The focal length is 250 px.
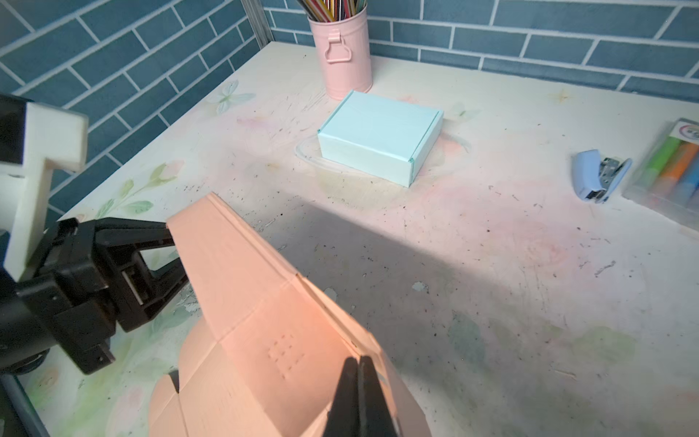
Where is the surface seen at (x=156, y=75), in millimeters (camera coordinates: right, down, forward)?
(-420, -302, 521)

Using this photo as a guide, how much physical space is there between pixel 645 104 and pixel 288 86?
1.951ft

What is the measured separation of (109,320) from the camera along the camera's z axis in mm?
148

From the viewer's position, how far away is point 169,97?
553 millimetres

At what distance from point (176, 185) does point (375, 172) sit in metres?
0.338

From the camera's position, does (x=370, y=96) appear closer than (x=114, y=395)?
No

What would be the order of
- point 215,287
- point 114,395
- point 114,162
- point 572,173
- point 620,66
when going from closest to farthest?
1. point 215,287
2. point 114,395
3. point 572,173
4. point 620,66
5. point 114,162

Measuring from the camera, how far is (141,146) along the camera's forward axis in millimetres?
537

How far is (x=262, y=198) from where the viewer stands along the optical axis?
1.219ft

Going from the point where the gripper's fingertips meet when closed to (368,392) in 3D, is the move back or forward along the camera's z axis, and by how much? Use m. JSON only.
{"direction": "back", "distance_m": 0.020}

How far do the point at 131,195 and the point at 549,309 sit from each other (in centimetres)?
61.3

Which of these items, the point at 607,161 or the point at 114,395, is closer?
the point at 114,395

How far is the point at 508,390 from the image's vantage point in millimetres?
216

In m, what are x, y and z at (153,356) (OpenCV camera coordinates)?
(-0.227, 0.134, 0.276)

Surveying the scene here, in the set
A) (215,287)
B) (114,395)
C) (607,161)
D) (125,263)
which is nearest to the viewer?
(215,287)

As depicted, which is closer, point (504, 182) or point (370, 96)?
point (504, 182)

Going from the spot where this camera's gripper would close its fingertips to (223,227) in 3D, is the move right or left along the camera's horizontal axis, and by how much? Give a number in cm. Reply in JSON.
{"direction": "left", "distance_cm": 8.2}

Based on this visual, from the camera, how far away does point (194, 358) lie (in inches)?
10.15

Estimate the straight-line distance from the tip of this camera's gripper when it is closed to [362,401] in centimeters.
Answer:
2.4

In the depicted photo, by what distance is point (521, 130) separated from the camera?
365 millimetres

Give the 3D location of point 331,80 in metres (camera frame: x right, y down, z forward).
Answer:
(-0.043, -0.250, 0.445)

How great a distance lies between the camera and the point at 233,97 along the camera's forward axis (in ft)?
1.756

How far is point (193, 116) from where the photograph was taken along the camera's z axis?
520 mm

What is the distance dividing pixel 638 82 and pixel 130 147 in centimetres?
93.0

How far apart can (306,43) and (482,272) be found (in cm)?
68.2

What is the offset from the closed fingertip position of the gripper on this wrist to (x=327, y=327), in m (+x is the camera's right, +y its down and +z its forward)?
(-0.010, -0.012, 0.007)

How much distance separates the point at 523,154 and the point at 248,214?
397mm
